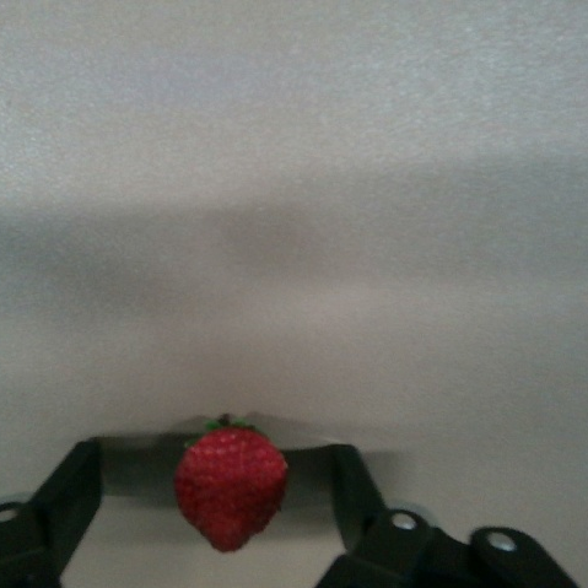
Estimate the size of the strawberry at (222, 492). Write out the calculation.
Actual size ≈ 3.1 cm
Edges: (191, 523), (271, 444)
Size in the image = sqrt((271 - 191)^2 + (523 - 444)^2) = 112 px
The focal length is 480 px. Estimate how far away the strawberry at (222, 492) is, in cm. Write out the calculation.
Depth = focal length * actual size / size in the image = 480 * 3.1 / 112 = 13.3 cm
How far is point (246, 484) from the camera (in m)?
0.126
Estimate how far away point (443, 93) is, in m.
0.117
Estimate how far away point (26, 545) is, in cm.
9.4
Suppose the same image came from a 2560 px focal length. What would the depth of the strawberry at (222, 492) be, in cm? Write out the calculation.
Depth = focal length * actual size / size in the image = 2560 * 3.1 / 112 = 70.9 cm
